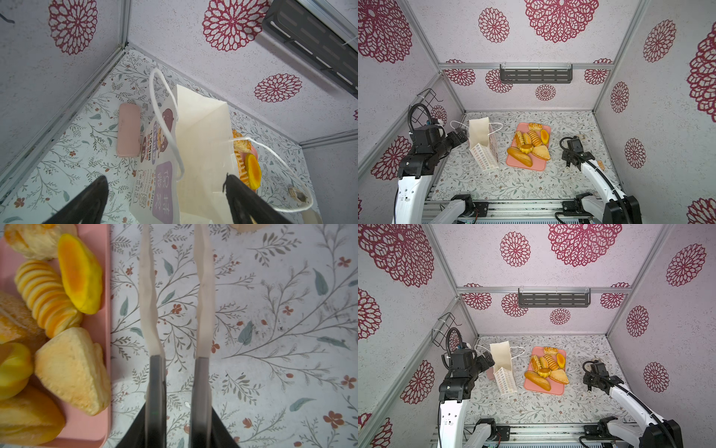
the point at <32, 320> observed depth (cm): 20
camera-to-triangular bun @ <71, 368> distance (cm): 16
real distance the point at <264, 306> to the point at <43, 243> (cm): 36
the point at <174, 277> observed depth (cm): 20
sensor-to-point at <182, 431> distance (cm): 18
the point at <43, 243> camera distance (cm): 21
the point at <318, 279> z-depth (cm): 17
the point at <264, 306> depth (cm): 17
